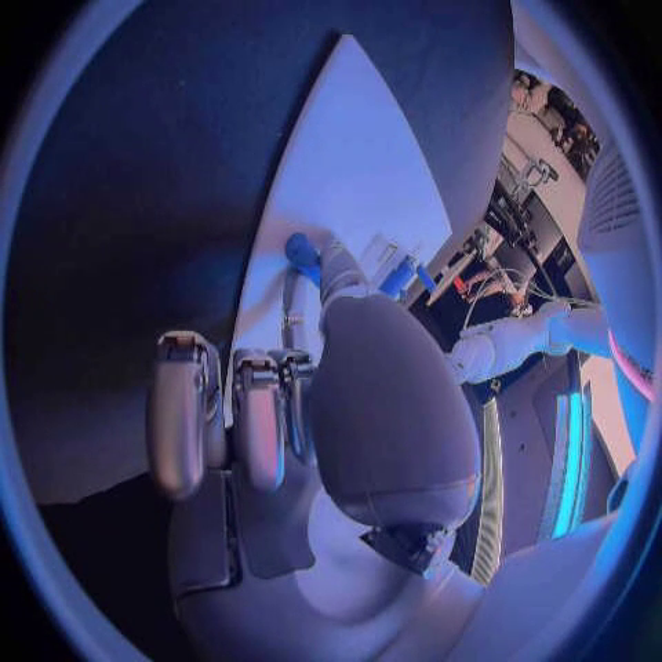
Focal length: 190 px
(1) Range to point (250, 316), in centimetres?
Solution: 12.9 centimetres
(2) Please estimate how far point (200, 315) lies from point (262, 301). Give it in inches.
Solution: 1.7 inches
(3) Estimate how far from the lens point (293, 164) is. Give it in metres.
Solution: 0.070 metres
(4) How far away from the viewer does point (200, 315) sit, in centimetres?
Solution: 9.8 centimetres
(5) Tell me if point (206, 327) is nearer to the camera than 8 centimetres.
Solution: no
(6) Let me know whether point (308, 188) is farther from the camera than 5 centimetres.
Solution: yes
